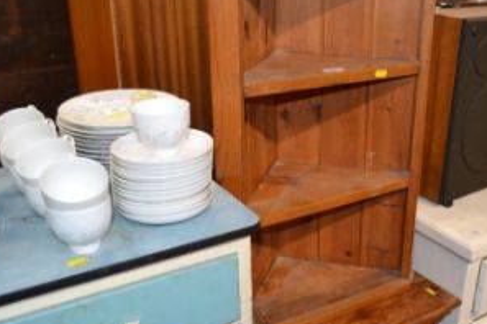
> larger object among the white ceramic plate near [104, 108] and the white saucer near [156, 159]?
The white ceramic plate.
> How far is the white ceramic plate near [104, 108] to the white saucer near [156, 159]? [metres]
About 0.23 m.
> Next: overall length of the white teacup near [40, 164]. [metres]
About 0.11 m.
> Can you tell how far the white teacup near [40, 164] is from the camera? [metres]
About 1.31 m.
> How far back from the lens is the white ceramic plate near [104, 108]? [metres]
About 1.46 m.
